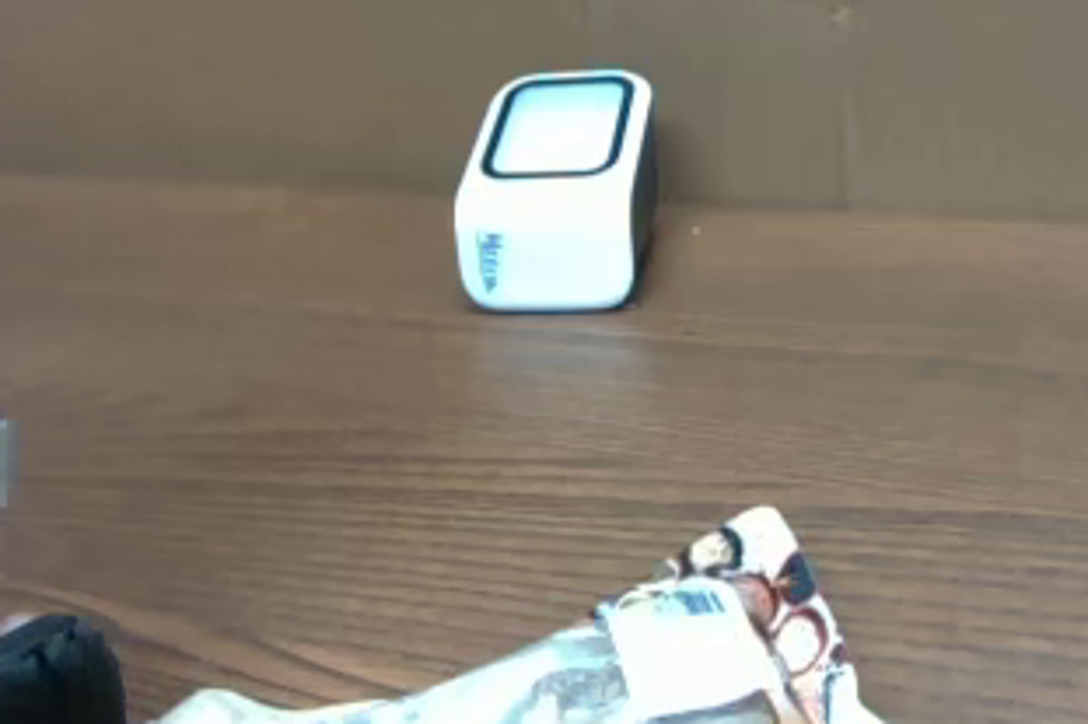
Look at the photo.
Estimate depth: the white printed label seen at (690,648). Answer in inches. Around 12.2 in
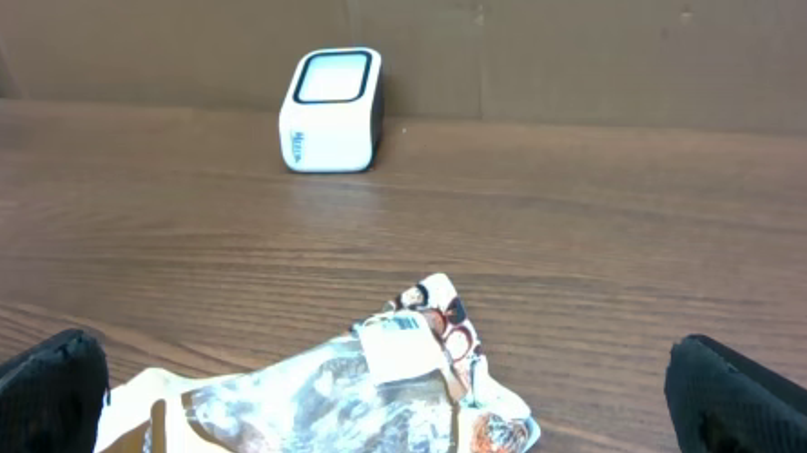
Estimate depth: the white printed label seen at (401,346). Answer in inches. Around 12.2 in
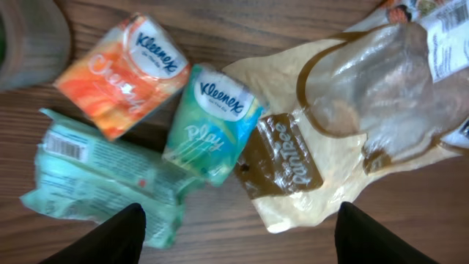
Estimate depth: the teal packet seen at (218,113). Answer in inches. Around 5.9 in
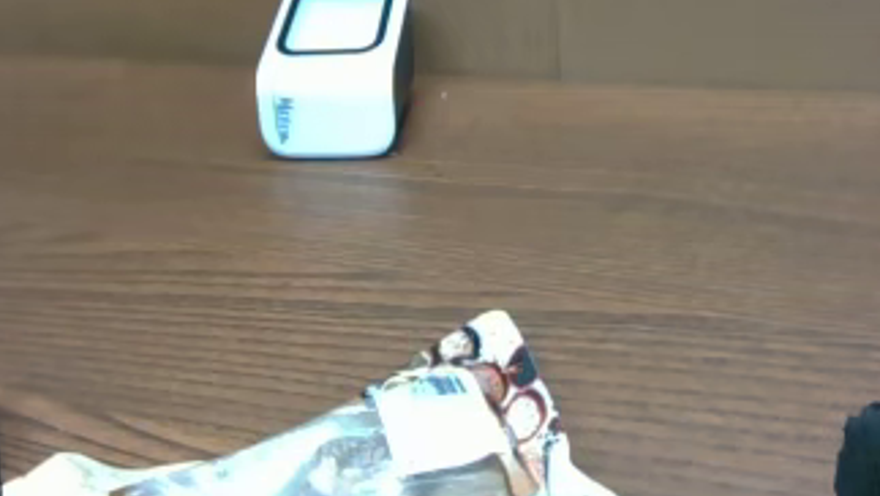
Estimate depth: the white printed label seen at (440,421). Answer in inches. Around 12.2 in
